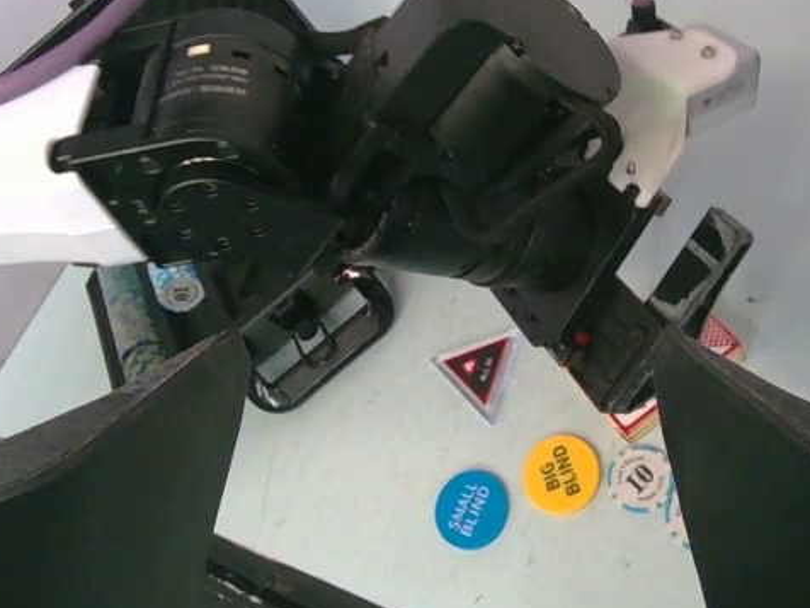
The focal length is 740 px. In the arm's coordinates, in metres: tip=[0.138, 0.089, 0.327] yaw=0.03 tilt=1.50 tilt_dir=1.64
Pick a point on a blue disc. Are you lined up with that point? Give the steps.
Blue disc: pixel (472, 510)
Going straight down, the gripper lands at: (710, 605)
Gap right in the image: about -0.137 m
Gap up in the image: about 0.066 m
Image right, in the arm's axes = (cos(yaw), sin(yaw)) = (cos(0.03), sin(0.03)) = (1.000, 0.030)
Image up, in the arm's axes = (-sin(yaw), cos(yaw)) = (-0.030, 1.000)
Move = gap right * image right + gap up * image up = -0.137 * (1.000, 0.030) + 0.066 * (-0.030, 1.000) = (-0.139, 0.062) m
Goal = tip + move = (0.138, 0.089) + (-0.139, 0.062) = (-0.001, 0.151) m
Length of the move = sqrt((-0.139)^2 + 0.062^2) = 0.152 m
Lined up (within 0.02 m)? 0.152 >= 0.02, so no
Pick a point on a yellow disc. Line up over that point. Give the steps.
Yellow disc: pixel (562, 467)
Going straight down, the gripper lands at: (710, 605)
Gap right in the image: about -0.074 m
Gap up in the image: about 0.085 m
Image right, in the arm's axes = (cos(yaw), sin(yaw)) = (cos(0.03), sin(0.03)) = (1.000, 0.030)
Image up, in the arm's axes = (-sin(yaw), cos(yaw)) = (-0.030, 1.000)
Move = gap right * image right + gap up * image up = -0.074 * (1.000, 0.030) + 0.085 * (-0.030, 1.000) = (-0.077, 0.083) m
Goal = tip + move = (0.138, 0.089) + (-0.077, 0.083) = (0.061, 0.172) m
Length of the move = sqrt((-0.077)^2 + 0.083^2) = 0.113 m
Already lined up (within 0.02 m)? 0.113 >= 0.02, so no
